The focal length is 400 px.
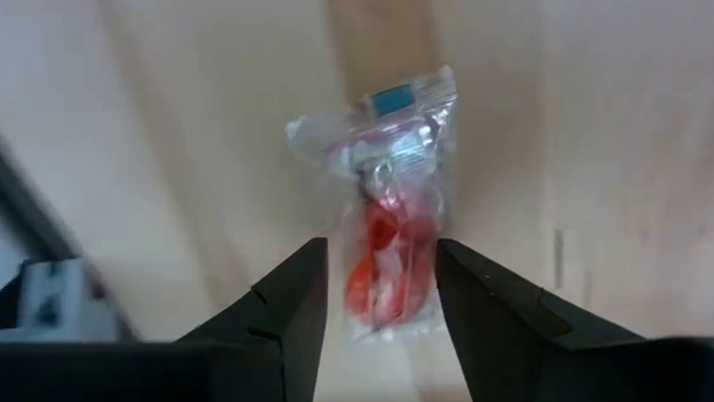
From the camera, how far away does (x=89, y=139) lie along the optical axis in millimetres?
103

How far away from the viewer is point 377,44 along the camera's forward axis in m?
0.085

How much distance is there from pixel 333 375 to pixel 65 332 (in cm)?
8.8

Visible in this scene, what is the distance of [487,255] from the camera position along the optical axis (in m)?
0.110

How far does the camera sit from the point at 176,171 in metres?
0.106

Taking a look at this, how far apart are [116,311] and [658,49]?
0.170 meters

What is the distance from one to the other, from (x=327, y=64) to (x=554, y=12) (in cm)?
4.7

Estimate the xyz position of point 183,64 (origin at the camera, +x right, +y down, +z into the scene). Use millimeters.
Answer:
(-40, -31, 91)

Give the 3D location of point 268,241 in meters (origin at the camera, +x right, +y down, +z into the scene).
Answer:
(-0.025, 0.012, 0.115)

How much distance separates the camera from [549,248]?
10.8 cm

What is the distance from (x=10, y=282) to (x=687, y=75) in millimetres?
191

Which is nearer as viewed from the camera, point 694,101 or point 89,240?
point 694,101

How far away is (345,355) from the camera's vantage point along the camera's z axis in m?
0.138

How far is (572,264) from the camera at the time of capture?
0.110 m

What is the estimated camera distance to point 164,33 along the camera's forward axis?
0.088 m

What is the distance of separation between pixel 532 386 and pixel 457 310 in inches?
1.17

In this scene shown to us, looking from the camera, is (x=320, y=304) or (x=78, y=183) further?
(x=78, y=183)

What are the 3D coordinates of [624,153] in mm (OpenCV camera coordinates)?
(62, -11, 92)

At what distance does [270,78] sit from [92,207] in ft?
0.225

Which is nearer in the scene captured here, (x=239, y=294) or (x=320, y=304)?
(x=320, y=304)

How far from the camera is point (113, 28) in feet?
0.288
